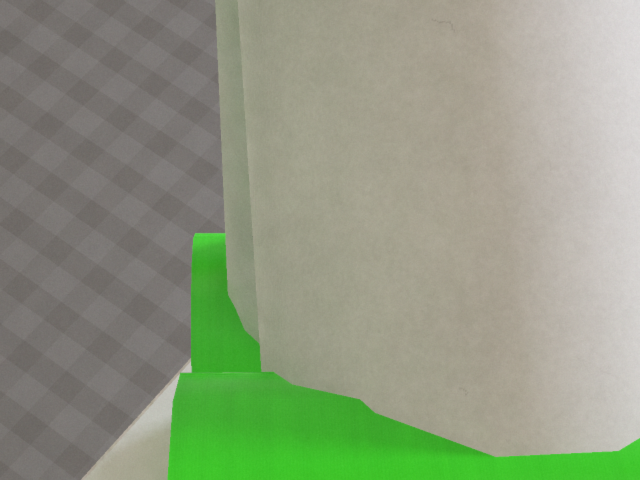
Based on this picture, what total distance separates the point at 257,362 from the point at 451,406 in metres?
0.46

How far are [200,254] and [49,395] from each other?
1.24 m

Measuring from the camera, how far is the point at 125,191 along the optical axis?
6.617 feet

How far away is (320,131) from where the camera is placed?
0.23 m

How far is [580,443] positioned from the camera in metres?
0.21

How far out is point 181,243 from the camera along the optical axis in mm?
1983

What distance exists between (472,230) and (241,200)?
0.39 m

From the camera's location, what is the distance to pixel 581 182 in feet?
0.71

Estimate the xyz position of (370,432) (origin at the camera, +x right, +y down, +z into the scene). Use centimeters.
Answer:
(0.6, 2.2, 21.0)

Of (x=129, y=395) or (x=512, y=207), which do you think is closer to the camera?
(x=512, y=207)

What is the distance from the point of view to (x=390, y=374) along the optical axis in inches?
8.41

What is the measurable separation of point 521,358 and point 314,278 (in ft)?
0.10

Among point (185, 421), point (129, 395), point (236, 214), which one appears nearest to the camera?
point (185, 421)

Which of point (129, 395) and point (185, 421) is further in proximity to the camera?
point (129, 395)

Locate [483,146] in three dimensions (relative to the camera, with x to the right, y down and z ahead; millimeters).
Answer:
(19, -11, 217)

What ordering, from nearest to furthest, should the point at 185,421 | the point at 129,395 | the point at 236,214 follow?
1. the point at 185,421
2. the point at 236,214
3. the point at 129,395

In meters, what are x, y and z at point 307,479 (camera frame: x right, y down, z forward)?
(-0.001, 0.027, 0.203)

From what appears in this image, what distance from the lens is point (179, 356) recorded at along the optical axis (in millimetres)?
1910

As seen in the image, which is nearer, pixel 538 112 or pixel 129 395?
pixel 538 112

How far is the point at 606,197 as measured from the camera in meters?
0.22

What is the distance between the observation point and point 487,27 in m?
0.22

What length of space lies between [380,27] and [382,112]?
0.01 meters

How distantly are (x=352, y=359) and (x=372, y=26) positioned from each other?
0.136 ft
